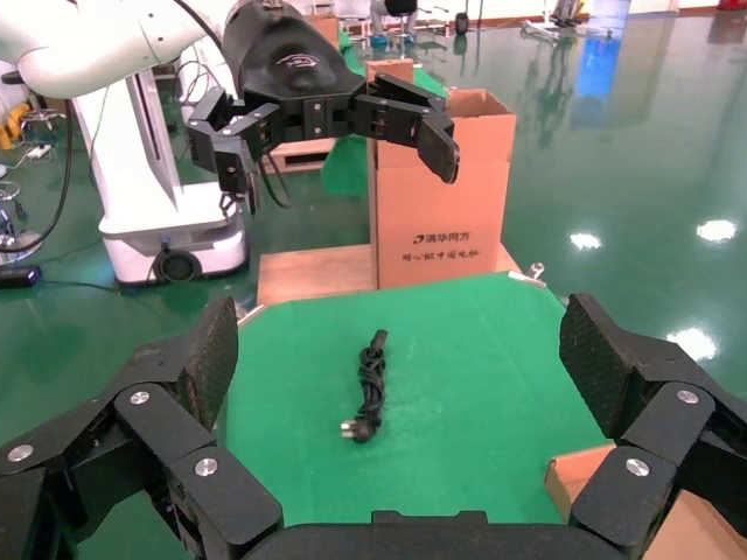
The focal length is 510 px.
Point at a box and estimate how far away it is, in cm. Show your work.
Location: (437, 221)
Endpoints: (371, 191), (506, 185)
Apparent size = √((506 − 371)² + (191 − 185)²) = 135 px
Physical size ≈ 42.6 cm
Depth = focal length × physical size / apparent size = 510 × 42.6 / 135 = 160.9 cm
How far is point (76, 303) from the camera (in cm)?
225.5
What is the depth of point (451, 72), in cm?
472.8
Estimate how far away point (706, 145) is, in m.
3.171
